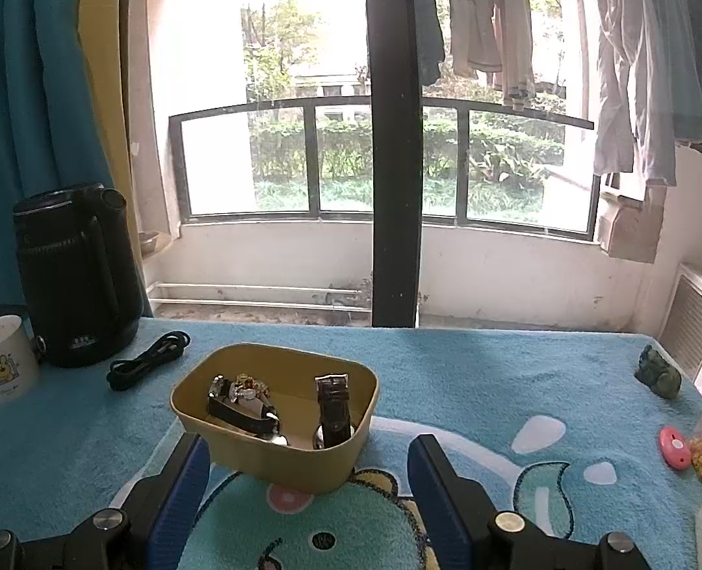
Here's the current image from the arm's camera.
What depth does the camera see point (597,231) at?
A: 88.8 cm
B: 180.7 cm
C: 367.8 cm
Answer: B
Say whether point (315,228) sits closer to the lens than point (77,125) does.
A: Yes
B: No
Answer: B
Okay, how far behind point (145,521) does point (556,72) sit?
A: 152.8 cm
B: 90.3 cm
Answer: A
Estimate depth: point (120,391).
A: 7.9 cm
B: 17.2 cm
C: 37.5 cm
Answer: C
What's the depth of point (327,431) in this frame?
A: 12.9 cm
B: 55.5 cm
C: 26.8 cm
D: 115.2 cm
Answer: C
